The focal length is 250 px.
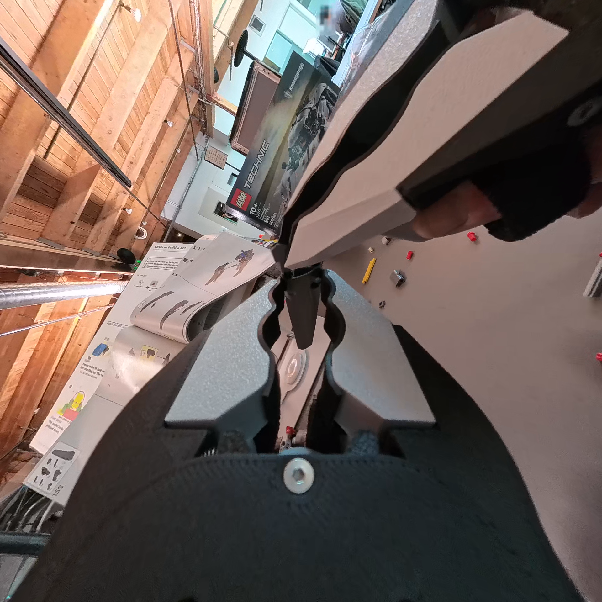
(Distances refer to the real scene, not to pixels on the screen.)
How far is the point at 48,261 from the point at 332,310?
148.88 inches

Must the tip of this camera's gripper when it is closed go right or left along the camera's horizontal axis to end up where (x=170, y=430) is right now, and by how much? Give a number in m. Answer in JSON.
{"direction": "left", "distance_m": 0.032}

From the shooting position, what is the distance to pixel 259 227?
0.674 metres

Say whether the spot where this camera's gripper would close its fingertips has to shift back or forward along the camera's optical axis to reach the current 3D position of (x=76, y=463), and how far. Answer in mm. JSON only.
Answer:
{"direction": "forward", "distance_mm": 215}

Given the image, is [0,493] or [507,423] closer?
[507,423]

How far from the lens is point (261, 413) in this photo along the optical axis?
0.071 m

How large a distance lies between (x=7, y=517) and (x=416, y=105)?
24.818 feet

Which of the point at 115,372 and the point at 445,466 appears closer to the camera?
the point at 445,466

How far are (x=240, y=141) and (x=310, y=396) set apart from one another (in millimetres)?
885

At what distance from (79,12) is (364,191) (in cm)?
457.5

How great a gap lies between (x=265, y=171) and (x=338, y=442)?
590 mm

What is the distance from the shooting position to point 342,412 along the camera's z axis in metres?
0.069

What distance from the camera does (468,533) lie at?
42 millimetres

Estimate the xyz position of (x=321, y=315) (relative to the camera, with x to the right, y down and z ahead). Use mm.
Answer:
(40, 29, 502)

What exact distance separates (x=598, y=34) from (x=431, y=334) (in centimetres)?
23.3

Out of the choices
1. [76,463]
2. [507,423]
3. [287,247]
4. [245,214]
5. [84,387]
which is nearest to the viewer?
[287,247]

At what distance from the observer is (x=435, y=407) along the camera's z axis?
6.6 centimetres

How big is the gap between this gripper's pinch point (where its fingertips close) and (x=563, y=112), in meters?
0.116

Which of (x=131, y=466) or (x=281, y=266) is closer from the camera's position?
(x=131, y=466)

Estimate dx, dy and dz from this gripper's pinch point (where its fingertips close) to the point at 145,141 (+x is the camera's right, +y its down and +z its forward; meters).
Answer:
(-3.080, -3.145, 4.845)

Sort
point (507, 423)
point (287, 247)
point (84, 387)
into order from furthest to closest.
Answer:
point (84, 387), point (507, 423), point (287, 247)

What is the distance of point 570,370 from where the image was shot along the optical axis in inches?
5.98

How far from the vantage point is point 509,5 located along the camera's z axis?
72 millimetres

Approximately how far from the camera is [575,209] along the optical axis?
100 millimetres

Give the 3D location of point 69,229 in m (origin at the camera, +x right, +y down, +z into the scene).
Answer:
(-3.451, -1.062, 3.759)

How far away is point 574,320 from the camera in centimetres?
15.9

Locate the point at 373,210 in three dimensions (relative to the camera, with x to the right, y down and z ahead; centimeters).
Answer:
(2.3, -2.9, 8.0)
